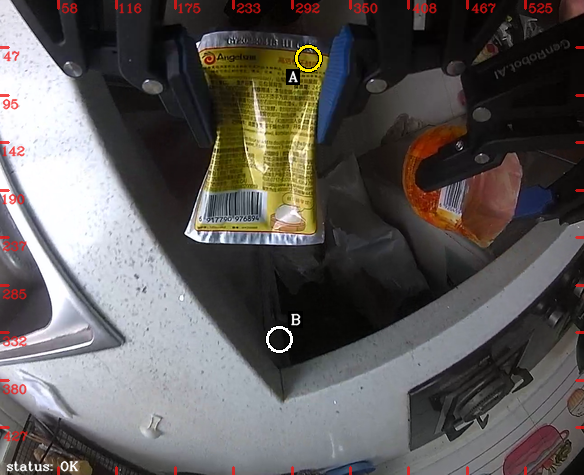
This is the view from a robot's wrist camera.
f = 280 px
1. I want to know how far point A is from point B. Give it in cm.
35.9 cm.
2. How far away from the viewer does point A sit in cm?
9.7 cm.
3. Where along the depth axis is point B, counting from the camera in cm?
37.9 cm.
